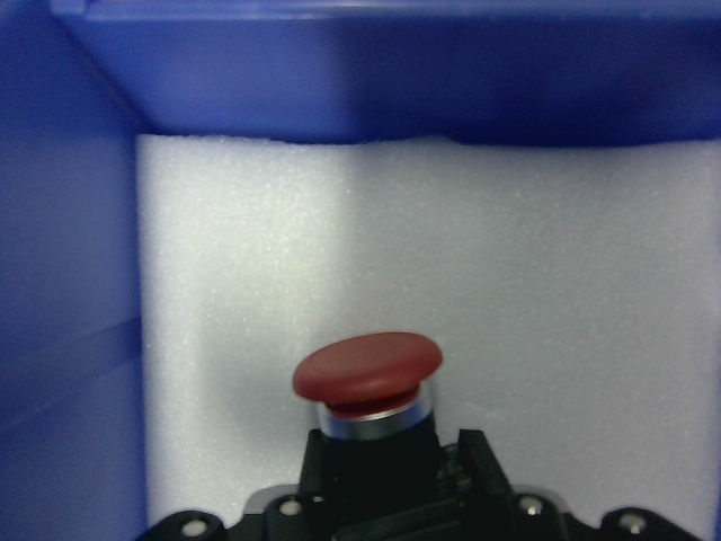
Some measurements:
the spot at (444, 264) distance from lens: 17.8 cm
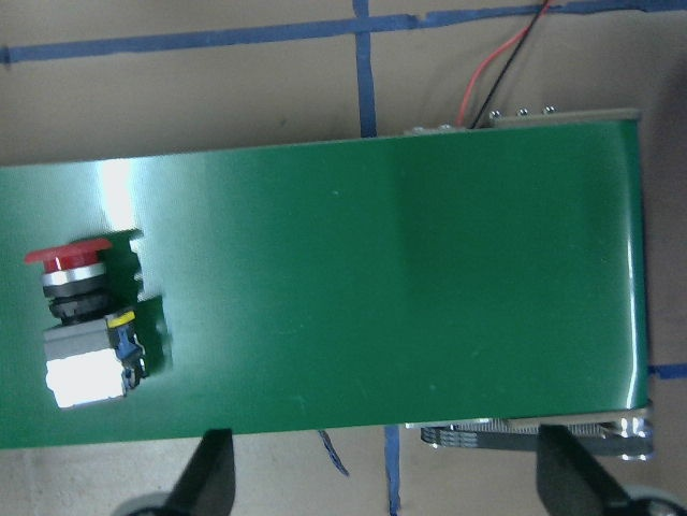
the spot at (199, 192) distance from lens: 25.9 cm
